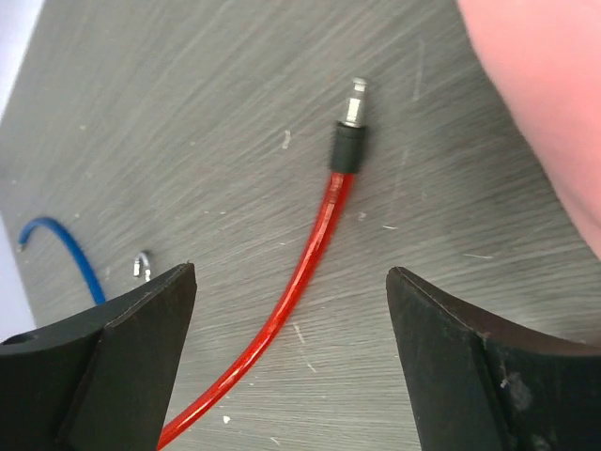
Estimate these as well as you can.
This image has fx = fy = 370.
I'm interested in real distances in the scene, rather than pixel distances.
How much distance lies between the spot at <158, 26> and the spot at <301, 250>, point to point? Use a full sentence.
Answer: The spot at <301, 250> lies at a distance from the spot at <158, 26> of about 22.5 cm.
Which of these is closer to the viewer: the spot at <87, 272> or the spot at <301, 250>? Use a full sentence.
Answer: The spot at <87, 272> and the spot at <301, 250> differ in depth, and the closer of them is the spot at <301, 250>.
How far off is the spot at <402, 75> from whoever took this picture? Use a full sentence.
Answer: Relative to the camera, the spot at <402, 75> sits at a depth of 18.6 cm.
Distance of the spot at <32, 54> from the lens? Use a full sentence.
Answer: From the lens, the spot at <32, 54> is about 48.6 cm away.
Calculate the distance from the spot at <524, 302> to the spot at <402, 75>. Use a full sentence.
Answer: From the spot at <524, 302> to the spot at <402, 75> it is 12.5 cm.
